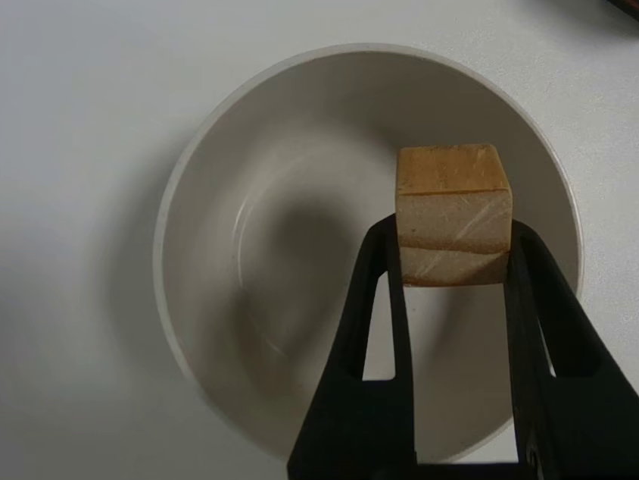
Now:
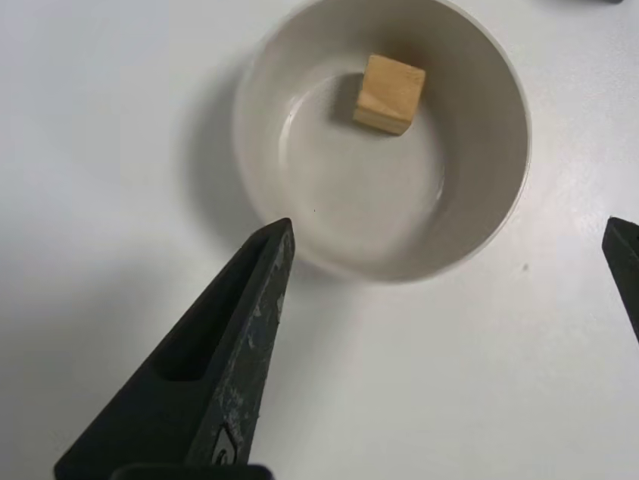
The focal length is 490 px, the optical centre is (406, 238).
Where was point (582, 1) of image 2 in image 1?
[612, 36]
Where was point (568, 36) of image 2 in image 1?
[597, 83]
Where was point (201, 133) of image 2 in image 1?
[120, 244]
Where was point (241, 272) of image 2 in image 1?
on the gripper
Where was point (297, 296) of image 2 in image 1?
hidden
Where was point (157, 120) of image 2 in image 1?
[56, 231]
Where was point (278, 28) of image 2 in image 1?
[211, 115]
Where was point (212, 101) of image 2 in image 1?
[134, 199]
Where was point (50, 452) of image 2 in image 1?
out of view
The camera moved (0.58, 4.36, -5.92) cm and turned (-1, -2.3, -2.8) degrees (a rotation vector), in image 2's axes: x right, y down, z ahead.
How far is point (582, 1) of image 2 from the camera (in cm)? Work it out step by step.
Match in image 1: (612, 36)
Lens distortion: small
With the camera's turn undone = (612, 36) rotated by (1, 2.3, 2.8) degrees = (647, 33)
Shift in x = 647 - 582 = 65 px
Pixels from centre = 647 - 406 = 241 px
Depth = (focal length * move right - pixels from centre * move ahead) / shift = (490 * 0.58 - 241 * (-5.92)) / 65 = (284.2 - (-1426.72)) / 65 = 1710.92 / 65 = 26.3 cm
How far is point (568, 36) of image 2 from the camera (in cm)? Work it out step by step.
Match in image 1: (597, 83)
Lens distortion: small
With the camera's turn undone = (597, 83) rotated by (1, 2.3, 2.8) degrees = (629, 81)
Shift in x = 629 - 568 = 61 px
Pixels from centre = 629 - 406 = 223 px
Depth = (focal length * move right - pixels from centre * move ahead) / shift = (490 * 0.58 - 223 * (-5.92)) / 61 = (284.2 - (-1320.16)) / 61 = 1604.36 / 61 = 26.3 cm
